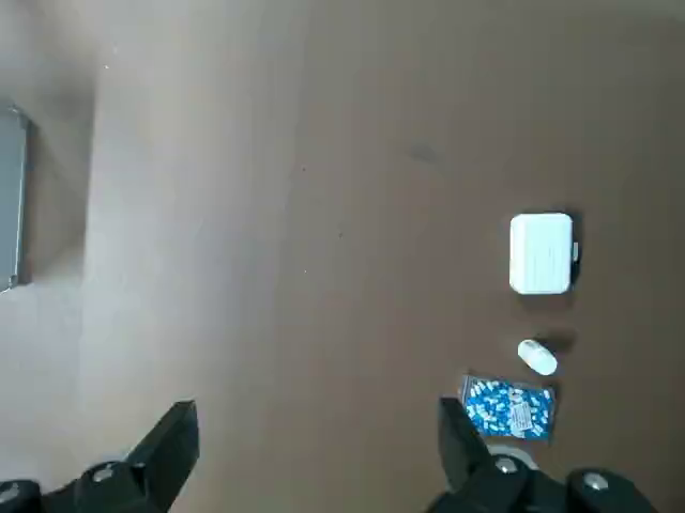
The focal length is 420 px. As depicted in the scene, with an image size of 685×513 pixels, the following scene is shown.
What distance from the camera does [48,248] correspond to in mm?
589

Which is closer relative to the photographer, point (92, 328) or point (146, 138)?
point (146, 138)

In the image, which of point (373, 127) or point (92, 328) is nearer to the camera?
point (373, 127)

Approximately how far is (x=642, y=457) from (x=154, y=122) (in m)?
0.860

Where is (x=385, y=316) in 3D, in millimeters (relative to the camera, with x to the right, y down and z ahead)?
(60, 84, 595)

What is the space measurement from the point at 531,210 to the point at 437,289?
0.169m

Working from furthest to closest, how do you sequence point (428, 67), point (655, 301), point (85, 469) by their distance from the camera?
point (85, 469), point (655, 301), point (428, 67)

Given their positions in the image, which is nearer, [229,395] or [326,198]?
[326,198]

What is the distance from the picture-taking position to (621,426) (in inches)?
24.08

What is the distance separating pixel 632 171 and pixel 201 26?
0.613 meters

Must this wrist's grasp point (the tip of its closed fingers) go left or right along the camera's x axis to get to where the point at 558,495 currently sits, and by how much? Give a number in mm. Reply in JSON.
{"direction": "right", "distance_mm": 57}

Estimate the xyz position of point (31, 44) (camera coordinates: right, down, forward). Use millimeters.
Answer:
(-418, -287, 553)

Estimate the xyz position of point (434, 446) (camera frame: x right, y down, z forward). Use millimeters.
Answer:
(135, 283, 620)

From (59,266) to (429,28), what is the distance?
0.613 metres

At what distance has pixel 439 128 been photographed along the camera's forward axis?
559 millimetres

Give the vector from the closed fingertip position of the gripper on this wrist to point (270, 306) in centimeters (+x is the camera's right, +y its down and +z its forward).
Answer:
(-9.7, 1.4, 44.0)

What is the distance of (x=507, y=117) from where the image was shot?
556 mm

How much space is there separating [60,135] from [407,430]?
649mm

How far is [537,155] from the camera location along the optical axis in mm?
562

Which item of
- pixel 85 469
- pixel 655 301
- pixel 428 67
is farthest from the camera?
pixel 85 469

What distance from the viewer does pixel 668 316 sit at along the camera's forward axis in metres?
0.589

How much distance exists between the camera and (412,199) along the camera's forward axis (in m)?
0.572

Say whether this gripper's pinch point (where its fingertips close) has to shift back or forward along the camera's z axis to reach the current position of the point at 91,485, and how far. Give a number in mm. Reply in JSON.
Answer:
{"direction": "back", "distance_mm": 63}

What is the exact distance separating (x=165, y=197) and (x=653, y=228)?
2.237 ft

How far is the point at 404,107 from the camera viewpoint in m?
0.556

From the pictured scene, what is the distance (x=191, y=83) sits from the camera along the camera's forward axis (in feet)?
1.824

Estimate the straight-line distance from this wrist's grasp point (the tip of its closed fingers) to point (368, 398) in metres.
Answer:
0.482
